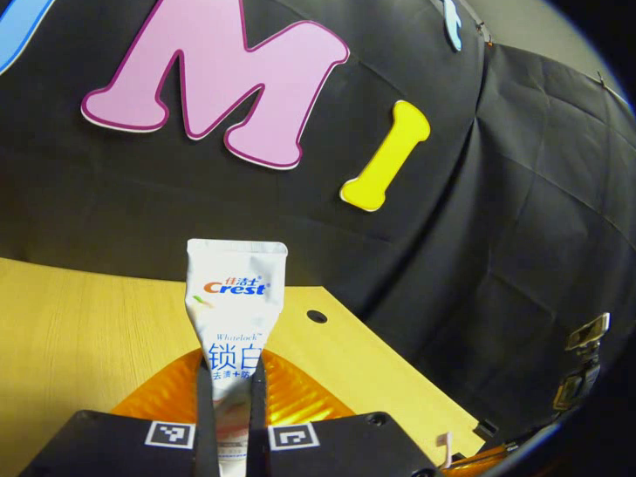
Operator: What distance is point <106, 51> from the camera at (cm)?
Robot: 18.9 centimeters
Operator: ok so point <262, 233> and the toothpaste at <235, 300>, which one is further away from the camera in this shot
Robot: point <262, 233>
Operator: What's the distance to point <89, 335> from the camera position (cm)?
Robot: 27.5 centimeters
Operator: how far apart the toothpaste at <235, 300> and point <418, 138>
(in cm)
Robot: 64.6 centimeters
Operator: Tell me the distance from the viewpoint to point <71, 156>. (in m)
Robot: 0.246 meters
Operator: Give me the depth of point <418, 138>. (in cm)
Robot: 61.5 centimeters
